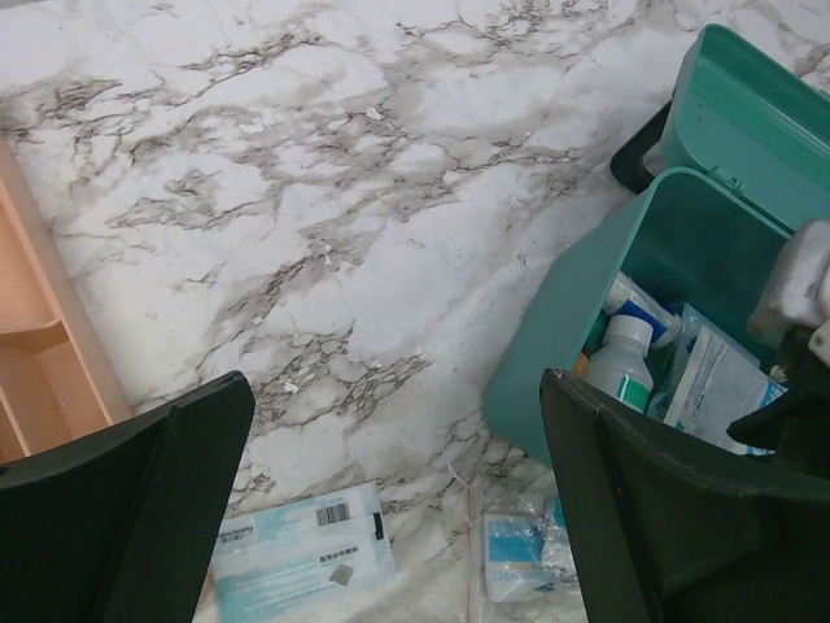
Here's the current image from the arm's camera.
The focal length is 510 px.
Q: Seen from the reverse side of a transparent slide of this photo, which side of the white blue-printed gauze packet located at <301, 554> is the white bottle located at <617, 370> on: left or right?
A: Left.
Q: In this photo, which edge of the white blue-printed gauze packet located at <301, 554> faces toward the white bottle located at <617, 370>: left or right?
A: Right.
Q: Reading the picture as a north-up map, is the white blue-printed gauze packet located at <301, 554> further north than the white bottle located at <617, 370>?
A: No.
